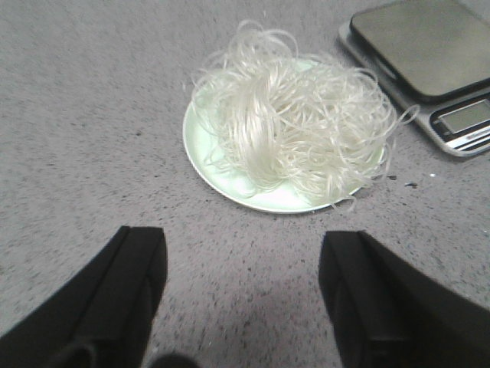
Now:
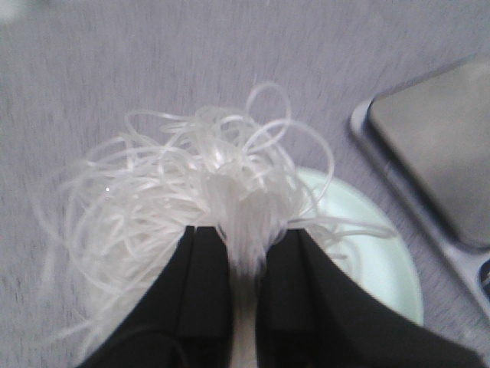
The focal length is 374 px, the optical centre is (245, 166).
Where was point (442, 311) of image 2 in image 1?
[405, 151]
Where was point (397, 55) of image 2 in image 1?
[376, 0]
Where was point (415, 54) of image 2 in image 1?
[390, 0]
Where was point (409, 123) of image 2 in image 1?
[380, 29]
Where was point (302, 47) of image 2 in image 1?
out of view
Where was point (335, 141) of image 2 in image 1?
[327, 53]
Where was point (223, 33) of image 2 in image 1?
out of view
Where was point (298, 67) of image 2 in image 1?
[298, 9]
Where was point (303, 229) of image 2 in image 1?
on the gripper
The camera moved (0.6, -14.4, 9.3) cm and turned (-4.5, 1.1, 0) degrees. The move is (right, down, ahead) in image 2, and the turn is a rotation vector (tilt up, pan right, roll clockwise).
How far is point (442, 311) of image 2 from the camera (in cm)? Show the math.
In image 1: (405, 151)
Lens distortion: small
Without the rotation = (405, 151) rotated by (4.5, -1.1, 0) degrees = (398, 122)
Parallax in y = 122 − 311 = -189 px
Pixels from centre = 122 − 166 = -44 px
Depth = (focal length × move down − pixels from centre × move ahead) / parallax = (374 × (-14.4) − (-44) × 9.3) / (-189) = (-5385.6 − (-409.2)) / (-189) = -4976.4 / (-189) = 26.3 cm
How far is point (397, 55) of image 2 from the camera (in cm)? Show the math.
In image 1: (376, 0)
Lens distortion: small
Without the rotation = (376, 0) rotated by (4.5, -1.1, 0) degrees = (373, -35)
Parallax in y = -35 − 55 = -90 px
Pixels from centre = -35 − 166 = -201 px
Depth = (focal length × move down − pixels from centre × move ahead) / parallax = (374 × (-14.4) − (-201) × 9.3) / (-90) = (-5385.6 − (-1869.3)) / (-90) = -3516.3 / (-90) = 39.1 cm
